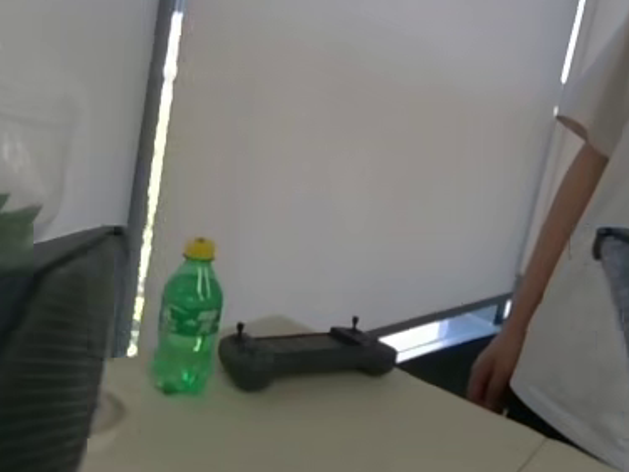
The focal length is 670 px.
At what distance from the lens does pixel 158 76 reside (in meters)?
0.91

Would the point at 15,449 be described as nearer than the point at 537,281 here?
Yes

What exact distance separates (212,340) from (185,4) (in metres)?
0.50

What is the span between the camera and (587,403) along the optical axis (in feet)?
2.74

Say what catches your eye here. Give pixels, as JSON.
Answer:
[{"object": "pale blinds", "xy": [353, 44]}]

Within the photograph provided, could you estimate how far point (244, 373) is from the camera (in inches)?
28.66

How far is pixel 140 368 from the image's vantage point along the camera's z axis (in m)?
0.73

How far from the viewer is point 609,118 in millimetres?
818

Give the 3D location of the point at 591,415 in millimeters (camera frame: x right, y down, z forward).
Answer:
(339, 220, 828)

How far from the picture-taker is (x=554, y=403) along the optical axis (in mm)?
862

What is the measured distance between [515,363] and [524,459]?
20.6 cm

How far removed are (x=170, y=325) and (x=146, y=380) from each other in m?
0.08

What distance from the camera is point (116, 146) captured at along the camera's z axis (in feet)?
2.89

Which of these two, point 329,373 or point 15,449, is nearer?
point 15,449

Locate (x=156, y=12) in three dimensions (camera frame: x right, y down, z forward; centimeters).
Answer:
(-21.0, -29.8, 86.4)

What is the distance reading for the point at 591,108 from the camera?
0.82 m

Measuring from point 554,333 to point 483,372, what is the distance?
5.10 inches
